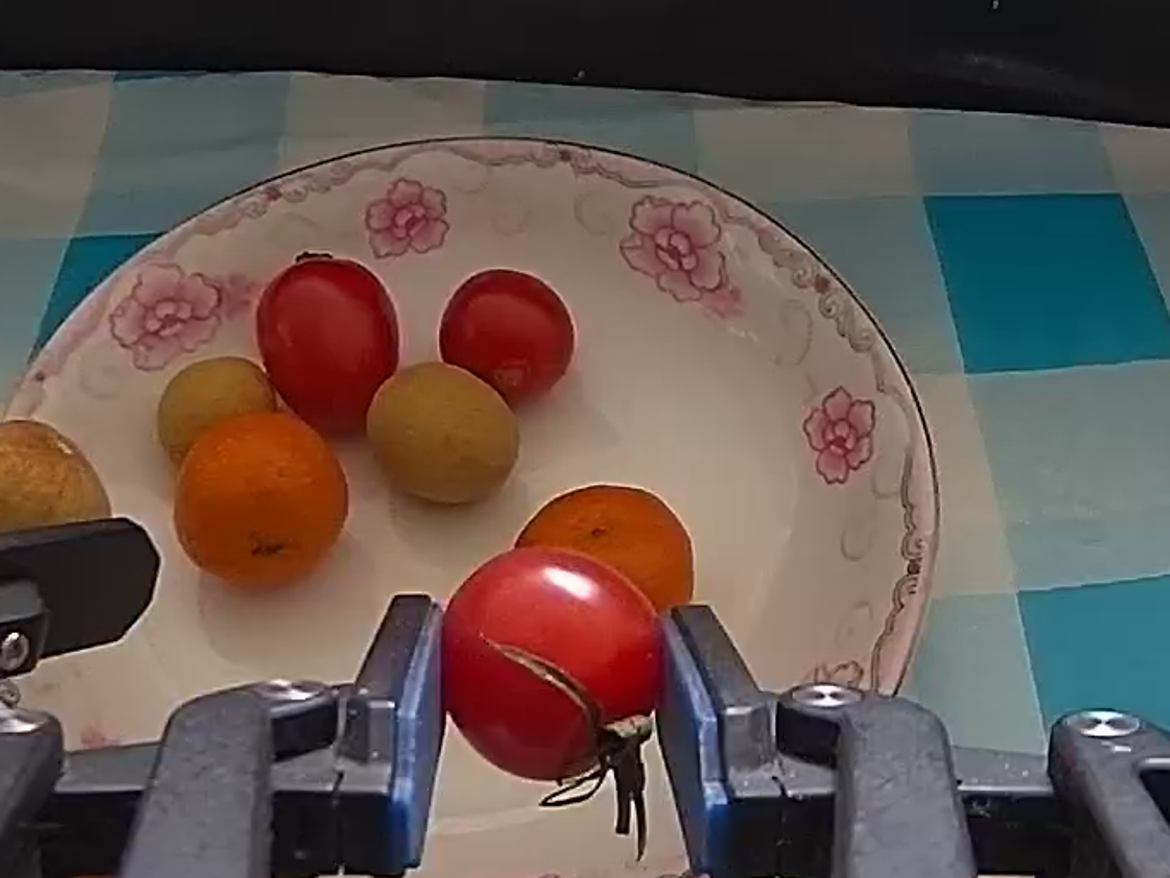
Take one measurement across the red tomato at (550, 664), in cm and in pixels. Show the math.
Real size ≈ 2.6 cm
Edge pixels: (539, 780), (563, 548)
Size in the image = sqrt((563 - 539)^2 + (780 - 548)^2) = 233 px
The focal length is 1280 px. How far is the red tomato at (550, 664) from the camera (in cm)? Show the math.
Depth = focal length * real size / size in the image = 1280 * 2.6 / 233 = 14.3 cm
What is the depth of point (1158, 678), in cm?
22.1
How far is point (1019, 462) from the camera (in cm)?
25.8
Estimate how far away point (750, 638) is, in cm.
22.6
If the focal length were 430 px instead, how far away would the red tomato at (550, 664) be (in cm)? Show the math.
Depth = focal length * real size / size in the image = 430 * 2.6 / 233 = 4.8 cm
